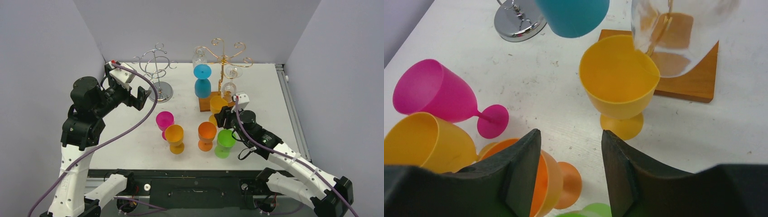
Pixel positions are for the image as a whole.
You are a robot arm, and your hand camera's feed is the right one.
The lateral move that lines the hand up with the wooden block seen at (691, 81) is 20.0 cm to the right.
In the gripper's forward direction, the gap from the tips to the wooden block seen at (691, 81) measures 16.1 cm.
